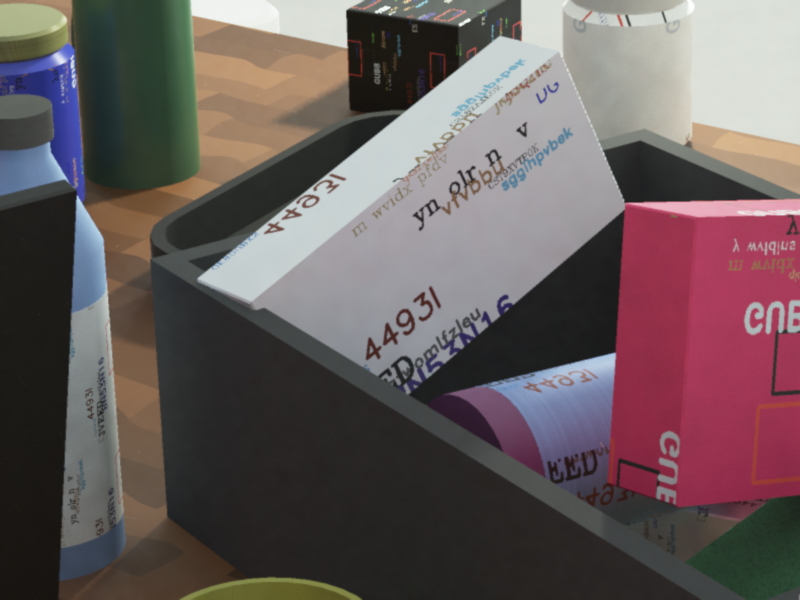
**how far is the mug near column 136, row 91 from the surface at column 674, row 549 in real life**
Just about 21.5 inches.

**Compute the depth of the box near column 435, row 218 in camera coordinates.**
Maybe 44.8 inches.

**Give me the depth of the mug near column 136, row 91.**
Looks like 60.7 inches.

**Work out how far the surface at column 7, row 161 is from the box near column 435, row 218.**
Looks like 7.0 inches.

